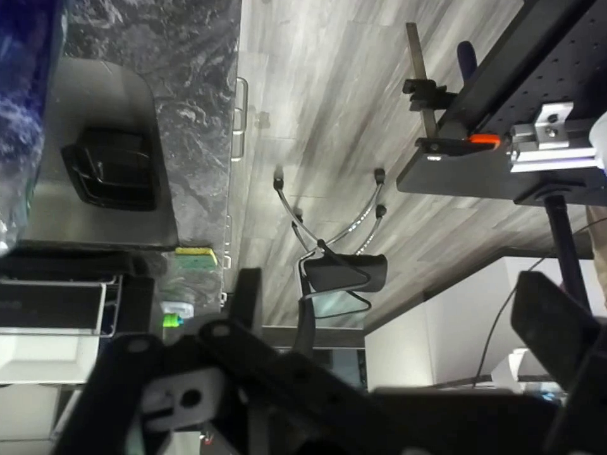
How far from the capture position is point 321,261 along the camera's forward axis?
2.215m

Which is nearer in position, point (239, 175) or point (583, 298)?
point (583, 298)

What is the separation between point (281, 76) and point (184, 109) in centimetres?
126.3

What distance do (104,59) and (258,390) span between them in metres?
0.431

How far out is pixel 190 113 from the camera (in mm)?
512

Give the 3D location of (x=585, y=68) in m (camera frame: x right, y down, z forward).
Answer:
(0.297, -0.168, 0.490)

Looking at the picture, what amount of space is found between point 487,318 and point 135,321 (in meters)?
2.995

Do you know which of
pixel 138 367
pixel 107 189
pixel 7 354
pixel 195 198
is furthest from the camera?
pixel 107 189

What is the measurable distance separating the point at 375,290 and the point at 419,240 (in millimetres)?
865

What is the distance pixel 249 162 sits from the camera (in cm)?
224.2

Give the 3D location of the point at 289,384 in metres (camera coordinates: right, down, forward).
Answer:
(-0.003, 0.030, 0.088)

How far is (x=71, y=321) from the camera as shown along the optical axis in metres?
0.840

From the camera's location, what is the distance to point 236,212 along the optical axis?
2.768 metres

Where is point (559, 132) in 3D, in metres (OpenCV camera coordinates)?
(0.312, -0.116, 0.564)

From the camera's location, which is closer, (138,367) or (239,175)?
(138,367)

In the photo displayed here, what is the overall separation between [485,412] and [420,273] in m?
3.798

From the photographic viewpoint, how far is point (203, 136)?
55.2 centimetres

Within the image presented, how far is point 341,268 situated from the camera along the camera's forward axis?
2162 millimetres

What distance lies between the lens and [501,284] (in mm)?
3262

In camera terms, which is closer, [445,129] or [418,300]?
[445,129]

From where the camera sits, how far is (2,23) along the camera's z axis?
0.773 ft

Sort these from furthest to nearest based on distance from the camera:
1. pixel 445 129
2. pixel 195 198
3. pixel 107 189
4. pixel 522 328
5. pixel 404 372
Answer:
1. pixel 404 372
2. pixel 107 189
3. pixel 195 198
4. pixel 445 129
5. pixel 522 328

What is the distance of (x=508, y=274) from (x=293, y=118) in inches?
82.65
